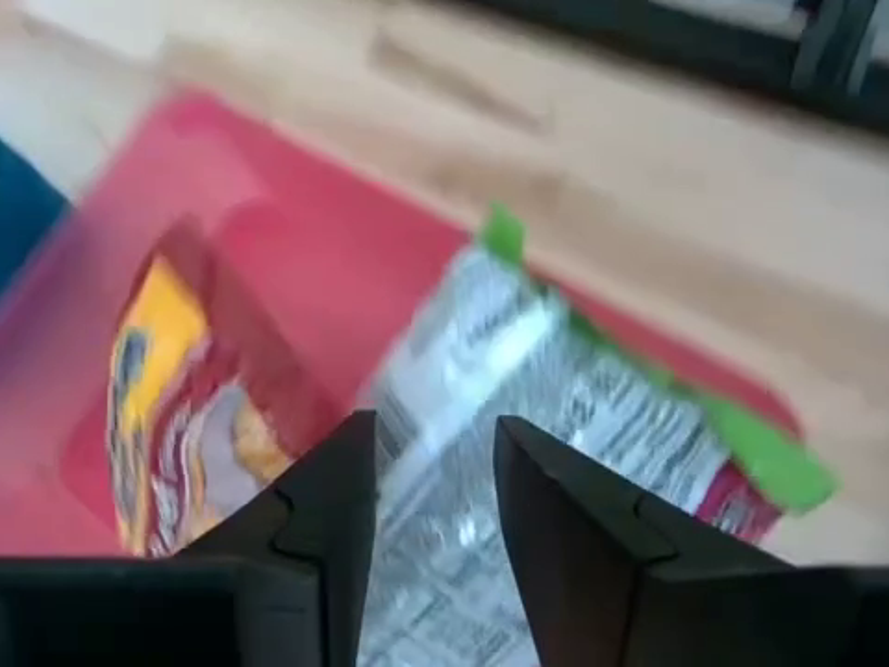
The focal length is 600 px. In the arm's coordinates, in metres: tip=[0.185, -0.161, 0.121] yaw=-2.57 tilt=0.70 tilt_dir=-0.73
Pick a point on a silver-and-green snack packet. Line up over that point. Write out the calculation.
Silver-and-green snack packet: pixel (532, 401)
Where the gripper would land: (465, 466)
Offset right in the picture ~ 0.018 m
Offset up in the picture ~ 0.015 m
Picture right, in the arm's axes = (cos(yaw), sin(yaw)) = (cos(-2.57), sin(-2.57)) = (-0.841, -0.541)
Picture up, in the arm's axes = (-sin(yaw), cos(yaw)) = (0.541, -0.841)
Move = offset right * picture right + offset up * picture up = 0.018 * (-0.841, -0.541) + 0.015 * (0.541, -0.841) = (-0.007, -0.022) m
New position = tip + move = (0.185, -0.161) + (-0.007, -0.022) = (0.178, -0.183) m
Distance to move = sqrt((-0.007)**2 + (-0.022)**2) = 0.023 m
Already lined up (within 0.02 m)? 0.023 >= 0.02, so no
